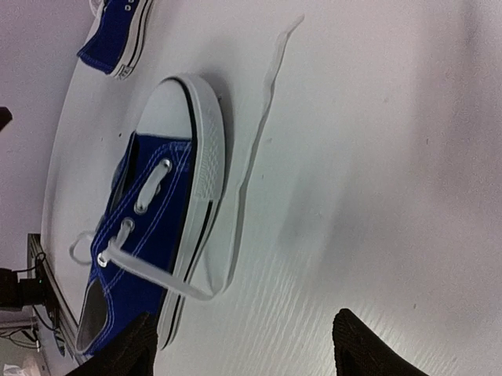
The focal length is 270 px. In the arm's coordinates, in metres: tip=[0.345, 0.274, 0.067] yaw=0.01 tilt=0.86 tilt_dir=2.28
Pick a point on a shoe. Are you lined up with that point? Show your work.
Shoe: pixel (114, 50)
Going straight down, the gripper lands at: (318, 290)
Error right in the picture ≈ -0.226 m
Error up in the picture ≈ 0.254 m
Picture right, in the arm's axes = (cos(yaw), sin(yaw)) = (cos(0.01), sin(0.01)) = (1.000, 0.010)
Picture up, in the arm's axes = (-sin(yaw), cos(yaw)) = (-0.010, 1.000)
Move = error right * picture right + error up * picture up = -0.226 * (1.000, 0.010) + 0.254 * (-0.010, 1.000) = (-0.229, 0.252) m
New position = tip + move = (0.345, 0.274) + (-0.229, 0.252) = (0.116, 0.526) m
Distance to move = sqrt((-0.229)^2 + 0.252^2) = 0.341 m
Lined up (within 0.02 m)? 0.341 >= 0.02, so no
